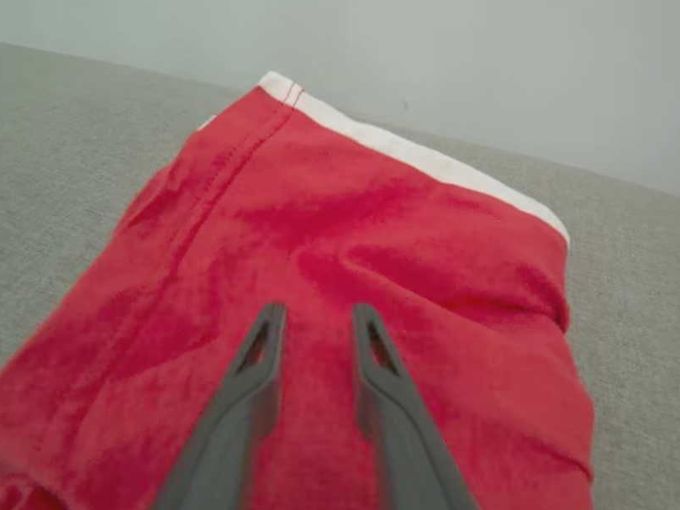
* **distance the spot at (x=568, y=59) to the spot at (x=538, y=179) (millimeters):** 265
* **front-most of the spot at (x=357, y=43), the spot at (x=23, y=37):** spot at (x=357, y=43)
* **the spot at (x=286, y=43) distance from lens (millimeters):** 535
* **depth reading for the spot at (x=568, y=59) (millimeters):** 449
